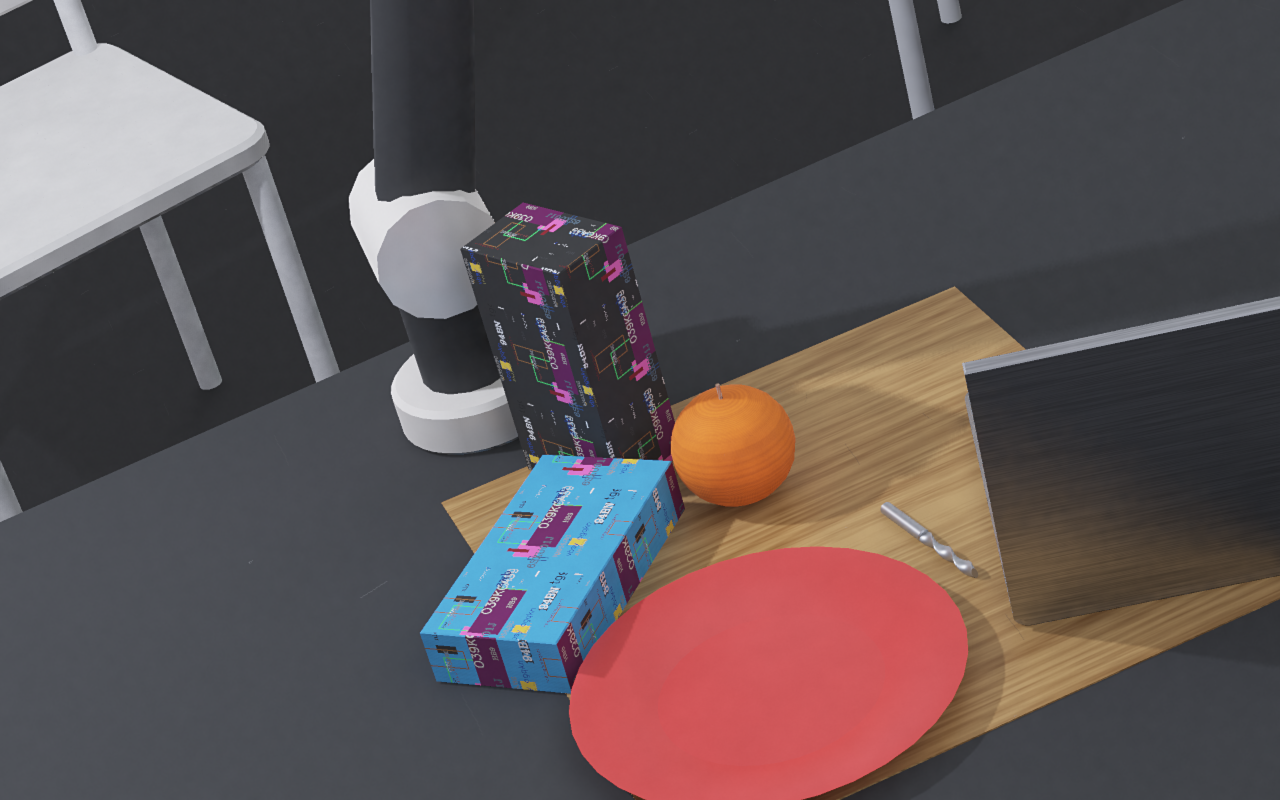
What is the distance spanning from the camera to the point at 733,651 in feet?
5.311

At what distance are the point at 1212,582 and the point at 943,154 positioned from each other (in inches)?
22.27

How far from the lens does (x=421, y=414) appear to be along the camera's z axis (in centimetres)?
185.8

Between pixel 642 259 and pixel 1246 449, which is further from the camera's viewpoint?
pixel 642 259

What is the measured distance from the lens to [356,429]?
6.314ft

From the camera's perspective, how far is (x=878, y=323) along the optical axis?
1.880 m

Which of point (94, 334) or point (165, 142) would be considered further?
point (94, 334)

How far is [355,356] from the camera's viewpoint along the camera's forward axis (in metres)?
3.446

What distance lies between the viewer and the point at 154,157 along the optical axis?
2951 mm

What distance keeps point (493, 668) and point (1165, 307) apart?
19.80 inches

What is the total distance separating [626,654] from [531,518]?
130 millimetres

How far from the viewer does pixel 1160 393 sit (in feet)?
4.741

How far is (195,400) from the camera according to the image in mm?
3448

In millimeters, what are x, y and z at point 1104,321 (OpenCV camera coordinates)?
(297, -50, 1821)

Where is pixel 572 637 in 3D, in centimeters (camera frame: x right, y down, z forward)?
(-3.8, 13.5, 162.5)

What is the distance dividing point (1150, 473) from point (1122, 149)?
0.553 metres

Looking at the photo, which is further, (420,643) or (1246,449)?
(420,643)
